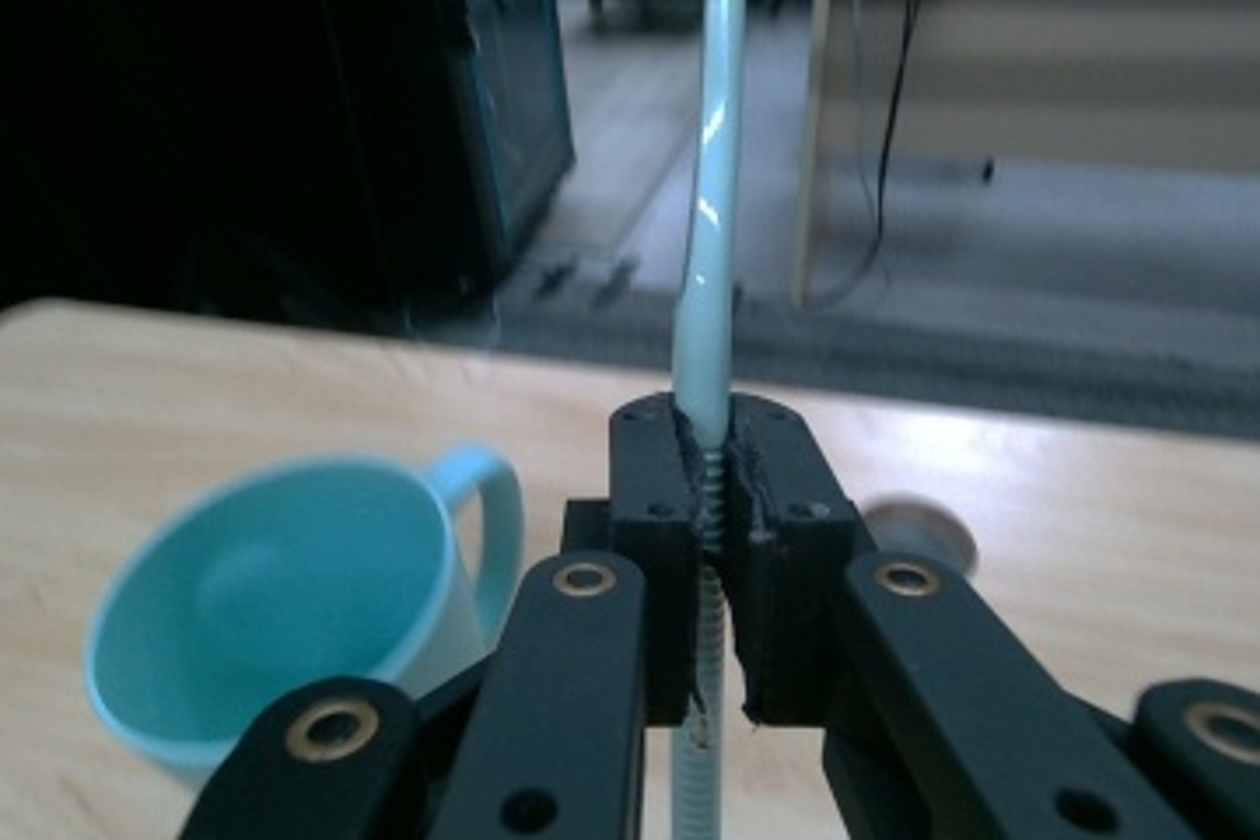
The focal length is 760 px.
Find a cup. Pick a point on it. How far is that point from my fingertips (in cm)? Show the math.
Where the fingertips would meet: at (699, 463), depth ≈ 11.2 cm
Cup: at (299, 586), depth ≈ 22.7 cm
Forward = object depth - fingertip depth = 22.7 - 11.2 = 11.5 cm
Right of the fingertips ≈ -11.1 cm
Down from the fingertips ≈ 4.4 cm
Straight-line distance = √(forward² + right² + down²) = √(11.5² + (-11.1)² + 4.4²) = 16.6 cm
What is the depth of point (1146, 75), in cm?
111.6
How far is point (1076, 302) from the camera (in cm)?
151.2
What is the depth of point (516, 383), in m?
0.397
